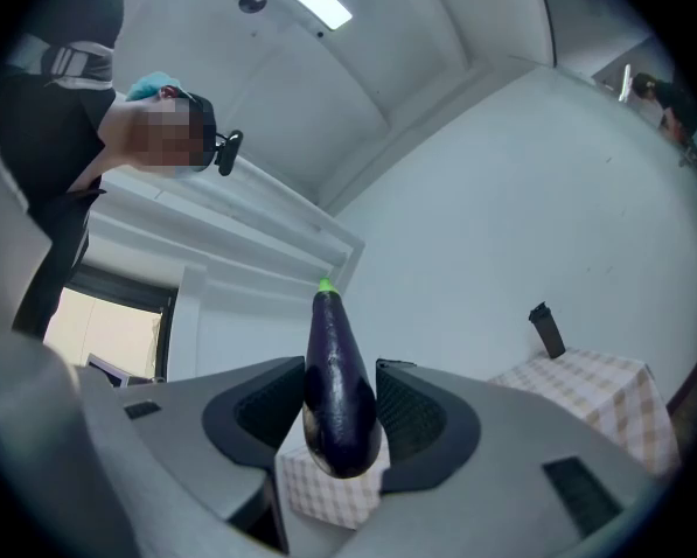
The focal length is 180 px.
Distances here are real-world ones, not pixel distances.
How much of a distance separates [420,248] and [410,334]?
21.04 inches

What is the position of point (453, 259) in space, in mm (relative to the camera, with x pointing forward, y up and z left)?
(927, 107, -601)

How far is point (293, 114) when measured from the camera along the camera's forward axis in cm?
136.9

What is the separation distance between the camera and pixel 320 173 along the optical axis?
2.035m

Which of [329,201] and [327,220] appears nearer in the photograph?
[327,220]

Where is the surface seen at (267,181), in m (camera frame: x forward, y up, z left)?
(0.743, 0.477, 0.391)

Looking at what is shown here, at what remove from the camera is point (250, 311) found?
92.5cm

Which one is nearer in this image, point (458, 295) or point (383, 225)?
point (458, 295)

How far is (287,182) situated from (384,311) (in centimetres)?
195.5

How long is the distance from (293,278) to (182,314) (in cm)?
85.1

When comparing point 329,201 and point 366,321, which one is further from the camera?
point 329,201

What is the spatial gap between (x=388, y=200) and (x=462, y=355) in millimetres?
1180

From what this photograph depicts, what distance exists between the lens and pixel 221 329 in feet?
2.425

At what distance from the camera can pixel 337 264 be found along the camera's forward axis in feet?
4.762

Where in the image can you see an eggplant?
(335,378)

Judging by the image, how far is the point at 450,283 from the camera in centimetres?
91.5

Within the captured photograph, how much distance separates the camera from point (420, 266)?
1.043 meters

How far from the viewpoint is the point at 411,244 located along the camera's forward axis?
1115mm
